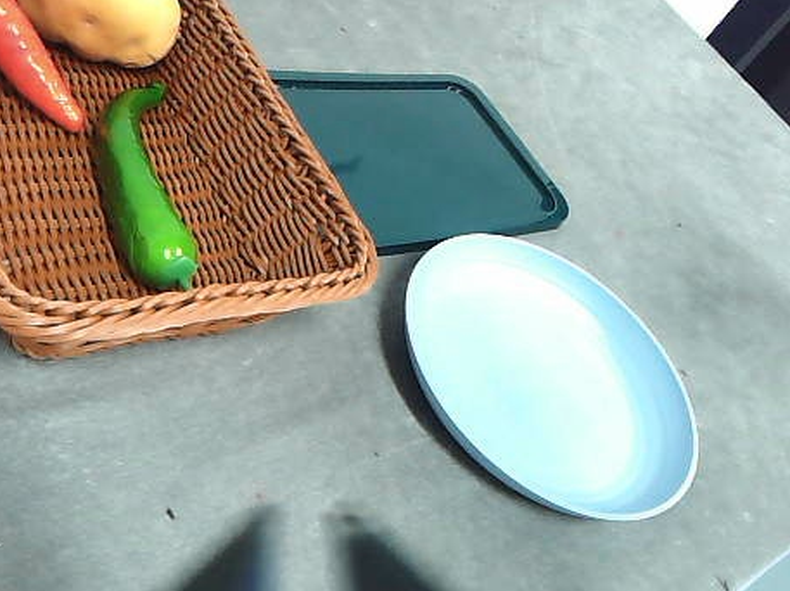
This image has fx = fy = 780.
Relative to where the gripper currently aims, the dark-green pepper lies 7.7cm to the left and 2.2cm up.
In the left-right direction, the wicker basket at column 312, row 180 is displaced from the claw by 0.3cm to the right.
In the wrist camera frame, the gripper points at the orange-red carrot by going up.
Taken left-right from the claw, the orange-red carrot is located 14.8cm to the left.
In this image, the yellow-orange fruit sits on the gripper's left.
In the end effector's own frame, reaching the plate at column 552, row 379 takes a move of 15.1cm to the right, 10.2cm down and 33.5cm forward.
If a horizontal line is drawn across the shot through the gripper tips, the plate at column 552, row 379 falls above it.
